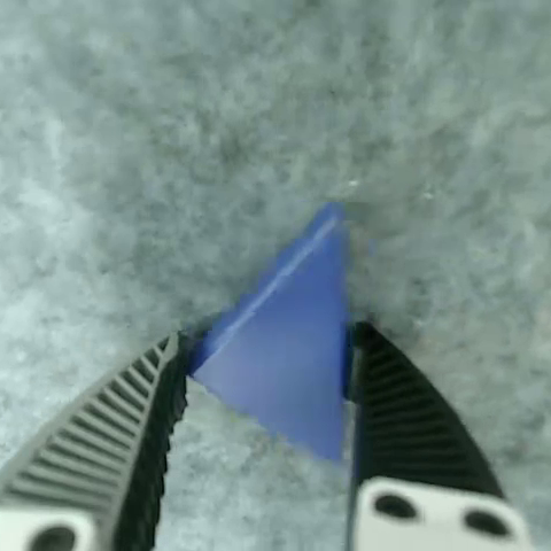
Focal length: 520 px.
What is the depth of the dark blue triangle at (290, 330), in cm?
10.8
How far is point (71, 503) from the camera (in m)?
0.077
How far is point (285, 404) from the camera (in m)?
0.115
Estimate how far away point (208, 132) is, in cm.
9.5
